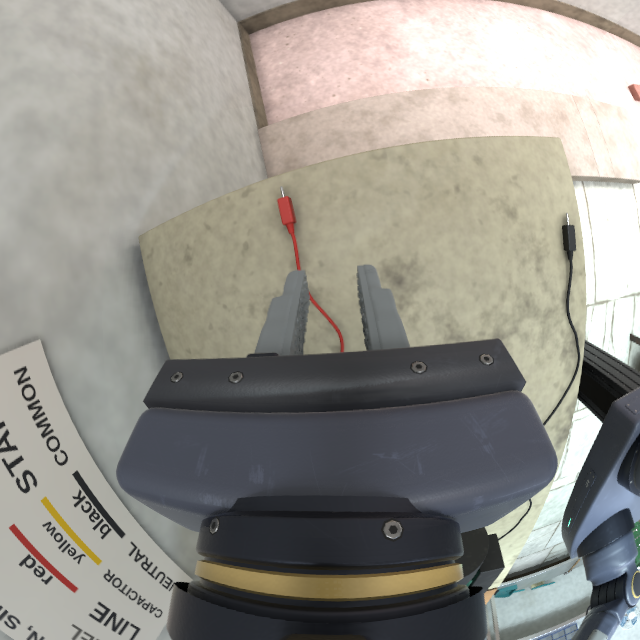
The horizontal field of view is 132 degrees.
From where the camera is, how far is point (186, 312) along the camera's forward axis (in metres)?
0.342

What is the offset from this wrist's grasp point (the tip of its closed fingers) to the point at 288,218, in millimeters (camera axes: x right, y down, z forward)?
(-40, -82, 109)

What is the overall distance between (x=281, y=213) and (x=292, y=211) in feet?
0.038

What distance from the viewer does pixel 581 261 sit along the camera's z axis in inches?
8.66

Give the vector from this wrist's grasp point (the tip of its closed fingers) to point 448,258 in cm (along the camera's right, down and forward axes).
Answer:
(12.5, -4.1, 9.8)

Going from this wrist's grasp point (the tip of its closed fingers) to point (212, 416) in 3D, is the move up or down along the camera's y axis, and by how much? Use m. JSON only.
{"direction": "down", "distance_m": 0.047}

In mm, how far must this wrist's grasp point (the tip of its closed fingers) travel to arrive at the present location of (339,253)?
131

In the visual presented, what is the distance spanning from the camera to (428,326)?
0.927 feet

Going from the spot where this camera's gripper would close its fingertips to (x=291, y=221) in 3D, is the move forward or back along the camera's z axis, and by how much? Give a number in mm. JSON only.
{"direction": "forward", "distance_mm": 110}

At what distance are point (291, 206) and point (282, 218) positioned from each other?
0.053 ft

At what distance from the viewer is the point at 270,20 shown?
2.566 ft

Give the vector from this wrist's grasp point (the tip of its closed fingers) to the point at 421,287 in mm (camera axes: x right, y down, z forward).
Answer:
(98, -12, 112)

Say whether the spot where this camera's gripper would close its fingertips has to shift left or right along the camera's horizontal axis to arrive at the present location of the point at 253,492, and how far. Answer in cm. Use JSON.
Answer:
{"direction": "left", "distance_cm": 2.1}

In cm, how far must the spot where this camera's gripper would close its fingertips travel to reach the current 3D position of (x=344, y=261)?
12.9

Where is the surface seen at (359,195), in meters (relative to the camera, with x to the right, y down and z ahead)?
(0.041, -0.128, 0.263)

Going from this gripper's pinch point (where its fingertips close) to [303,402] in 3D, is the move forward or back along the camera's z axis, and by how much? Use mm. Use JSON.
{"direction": "back", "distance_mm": 97}

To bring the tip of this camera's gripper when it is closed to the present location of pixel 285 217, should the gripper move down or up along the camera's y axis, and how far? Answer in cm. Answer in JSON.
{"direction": "up", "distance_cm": 8.4}

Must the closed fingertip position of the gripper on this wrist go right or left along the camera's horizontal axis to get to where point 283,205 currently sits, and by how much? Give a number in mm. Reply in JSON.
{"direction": "left", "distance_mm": 45}

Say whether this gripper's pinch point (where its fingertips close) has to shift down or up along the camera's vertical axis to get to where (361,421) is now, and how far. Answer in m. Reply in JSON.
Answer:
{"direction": "down", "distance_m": 0.045}

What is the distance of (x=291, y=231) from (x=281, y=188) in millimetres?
49
